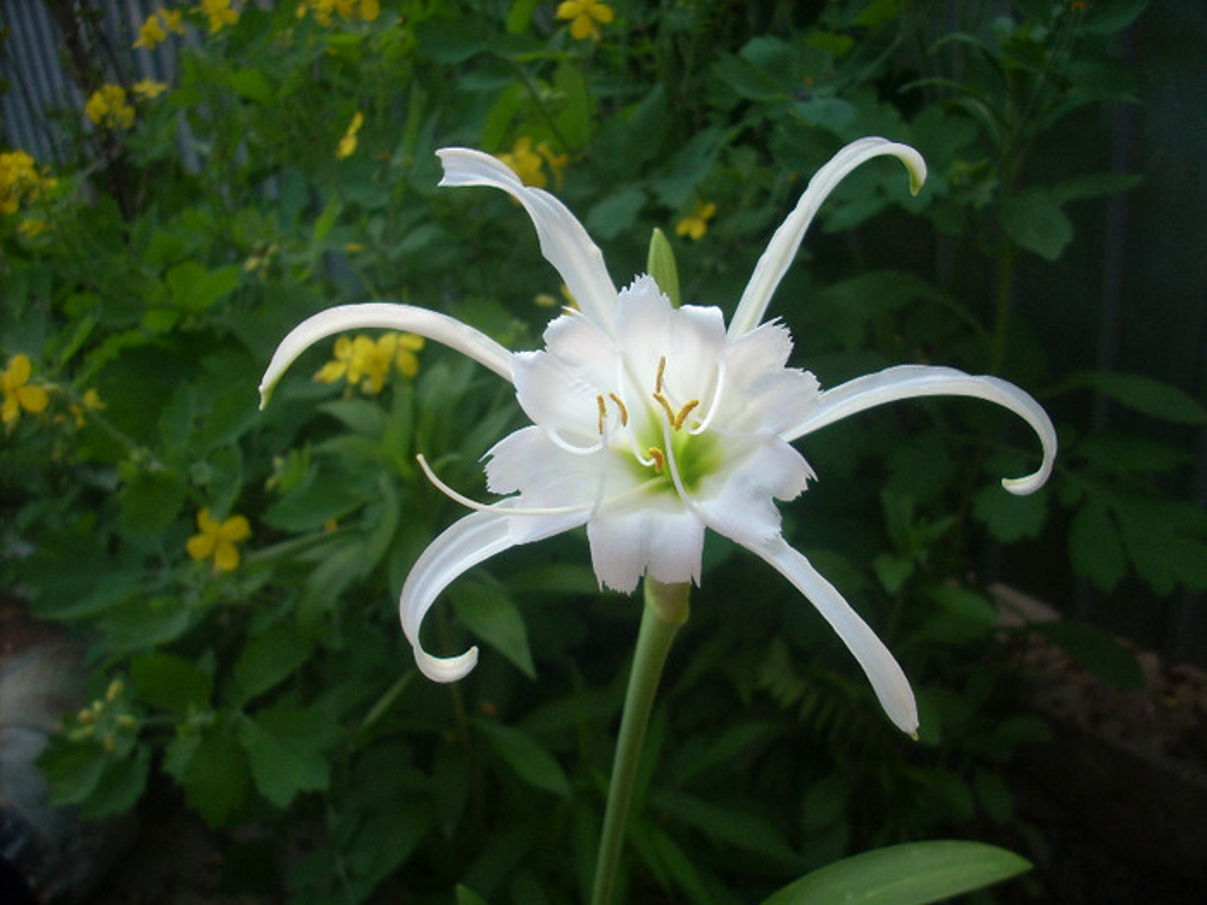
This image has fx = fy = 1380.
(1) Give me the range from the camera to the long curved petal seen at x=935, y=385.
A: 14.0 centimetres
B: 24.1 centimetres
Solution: B
